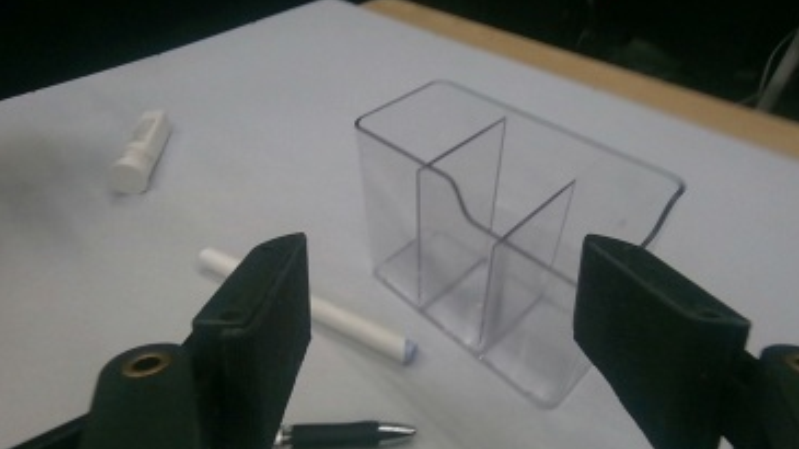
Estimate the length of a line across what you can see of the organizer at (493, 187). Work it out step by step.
True span ≈ 11.5 cm
Edge pixels: (431, 321), (540, 118)
Apparent span = √((540 − 431)² + (321 − 118)²) = 230 px
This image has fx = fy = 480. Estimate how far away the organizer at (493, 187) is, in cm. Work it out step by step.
Depth = focal length × true span ÷ apparent span = 480 × 11.5 ÷ 230 = 24.0 cm
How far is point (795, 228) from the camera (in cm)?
30.3
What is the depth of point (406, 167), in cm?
20.1
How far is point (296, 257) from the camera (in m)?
0.090
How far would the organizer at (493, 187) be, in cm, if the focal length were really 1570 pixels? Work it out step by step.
Depth = focal length × true span ÷ apparent span = 1570 × 11.5 ÷ 230 = 78.5 cm
